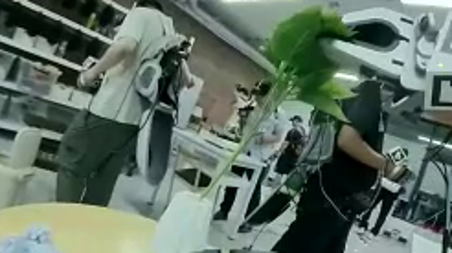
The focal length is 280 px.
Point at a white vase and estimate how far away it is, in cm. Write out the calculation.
Pixel: (180, 235)
Edge pixels: (159, 222), (206, 230)
Size in pixels = sqrt((206 - 159)**2 + (230 - 222)**2) = 48 px
Physical size ~ 5.7 cm
Depth = focal length * physical size / size in pixels = 280 * 5.7 / 48 = 33.2 cm
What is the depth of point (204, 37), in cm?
465.6
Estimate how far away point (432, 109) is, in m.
0.257
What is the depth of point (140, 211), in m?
2.303
